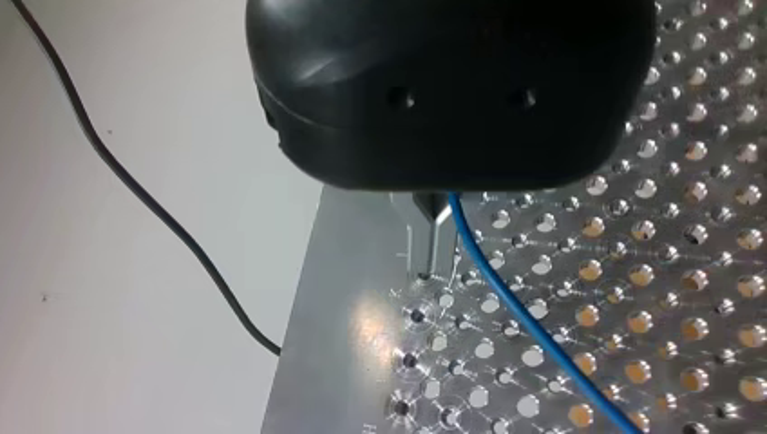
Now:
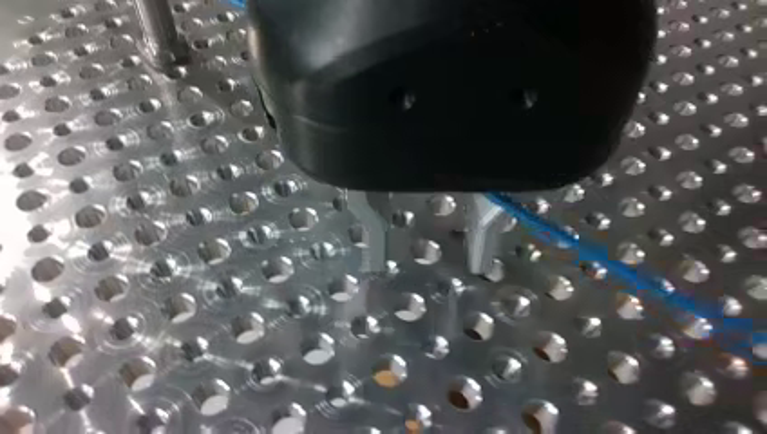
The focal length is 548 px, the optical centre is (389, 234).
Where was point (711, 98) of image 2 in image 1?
out of view
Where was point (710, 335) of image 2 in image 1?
out of view
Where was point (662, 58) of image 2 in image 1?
out of view
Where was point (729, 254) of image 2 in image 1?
out of view
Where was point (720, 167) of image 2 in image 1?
out of view
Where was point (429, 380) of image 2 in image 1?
out of view
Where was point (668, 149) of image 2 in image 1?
out of view
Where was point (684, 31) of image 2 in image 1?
out of view
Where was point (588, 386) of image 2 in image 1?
out of view
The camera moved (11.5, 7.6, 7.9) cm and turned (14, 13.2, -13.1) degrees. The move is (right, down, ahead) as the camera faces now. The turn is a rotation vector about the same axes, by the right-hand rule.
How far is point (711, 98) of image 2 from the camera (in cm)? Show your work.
Match in image 1: out of view, so can't triangulate
Depth ≈ 22.4 cm
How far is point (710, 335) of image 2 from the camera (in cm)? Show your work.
Match in image 1: out of view, so can't triangulate
Depth ≈ 15.8 cm
